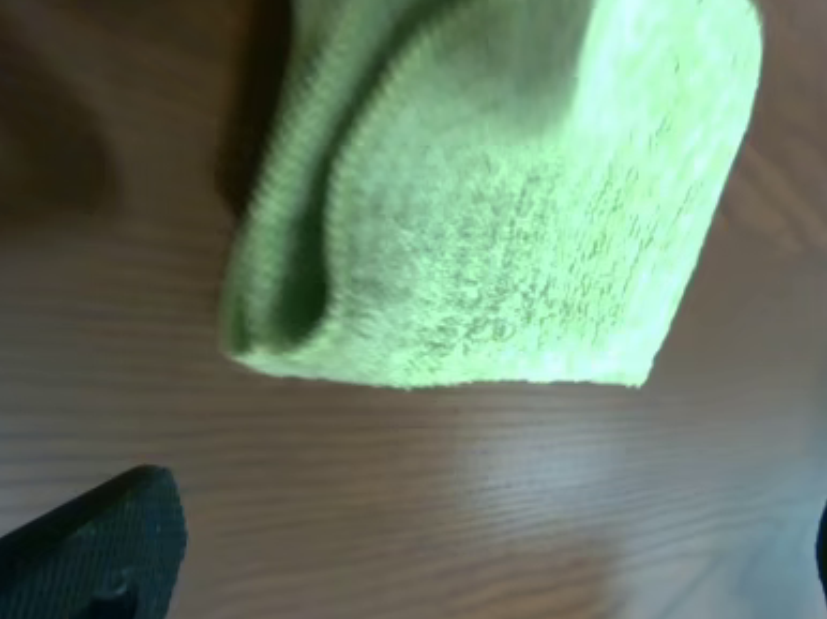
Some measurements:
Query: What vertical jog, in the gripper's own frame, puts the fingertips in line with the cloth near (523, 67)? Use inches.
Result: up 1.8 inches
Query: How far in the gripper's pointing direction does the cloth near (523, 67) lie beyond the fingertips? Use inches.
Result: 2.4 inches
